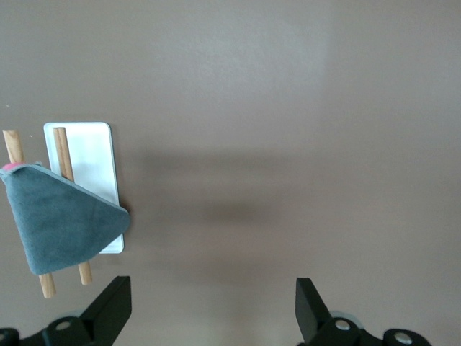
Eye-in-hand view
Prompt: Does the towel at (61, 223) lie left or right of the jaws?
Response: Left

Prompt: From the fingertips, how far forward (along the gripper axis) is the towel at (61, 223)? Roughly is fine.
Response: 21 centimetres

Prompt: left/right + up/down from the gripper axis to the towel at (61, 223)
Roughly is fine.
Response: Left: 22 centimetres, then down: 2 centimetres

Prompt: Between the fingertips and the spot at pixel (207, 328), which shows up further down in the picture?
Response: The spot at pixel (207, 328)

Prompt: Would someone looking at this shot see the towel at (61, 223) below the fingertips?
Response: No

